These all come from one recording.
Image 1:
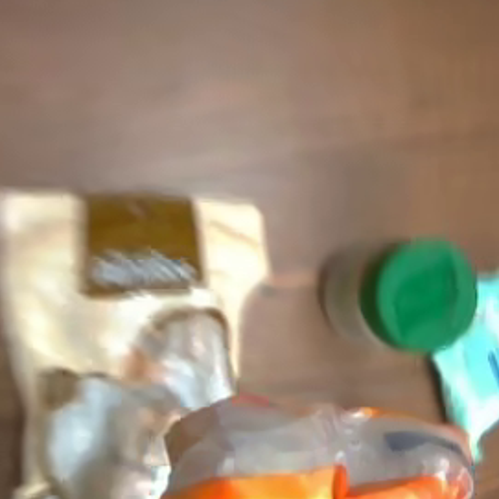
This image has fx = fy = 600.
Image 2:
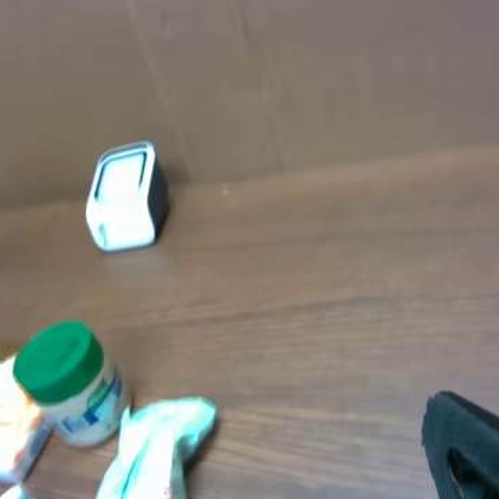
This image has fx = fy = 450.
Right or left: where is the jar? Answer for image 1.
right
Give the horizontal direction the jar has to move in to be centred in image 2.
right
